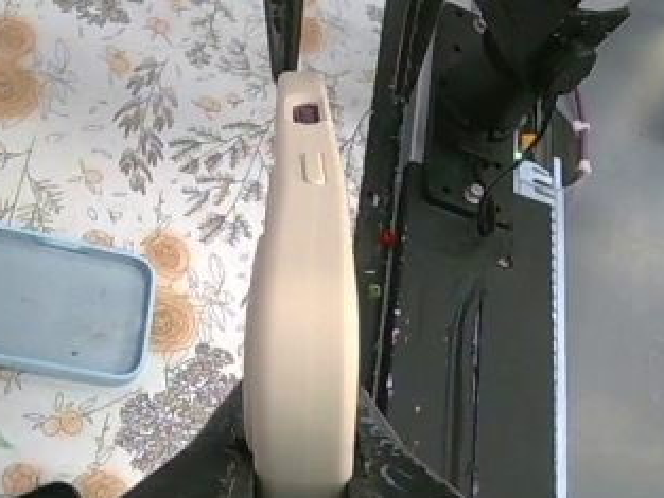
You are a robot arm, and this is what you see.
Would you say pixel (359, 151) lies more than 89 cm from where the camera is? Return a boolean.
false
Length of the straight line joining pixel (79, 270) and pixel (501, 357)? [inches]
around 11 in
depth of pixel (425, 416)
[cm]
around 50 cm
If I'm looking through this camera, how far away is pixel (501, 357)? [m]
around 0.54 m
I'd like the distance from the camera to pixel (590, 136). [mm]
around 689 mm
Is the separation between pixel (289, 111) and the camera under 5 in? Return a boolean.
false
